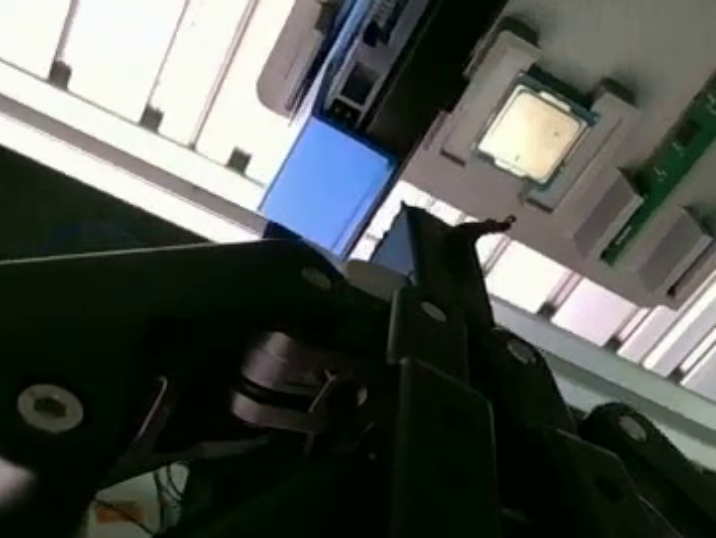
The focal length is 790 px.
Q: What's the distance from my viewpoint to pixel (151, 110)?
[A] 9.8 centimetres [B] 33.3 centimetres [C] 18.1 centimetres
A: [B] 33.3 centimetres
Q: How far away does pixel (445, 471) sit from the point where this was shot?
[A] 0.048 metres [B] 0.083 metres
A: [B] 0.083 metres
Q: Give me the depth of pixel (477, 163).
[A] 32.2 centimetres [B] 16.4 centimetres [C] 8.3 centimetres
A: [A] 32.2 centimetres
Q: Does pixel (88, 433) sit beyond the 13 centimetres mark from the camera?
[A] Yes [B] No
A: [B] No
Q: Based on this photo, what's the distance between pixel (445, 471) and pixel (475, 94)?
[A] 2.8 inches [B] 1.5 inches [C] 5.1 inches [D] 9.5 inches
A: [D] 9.5 inches
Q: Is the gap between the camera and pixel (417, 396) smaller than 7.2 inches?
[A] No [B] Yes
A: [B] Yes
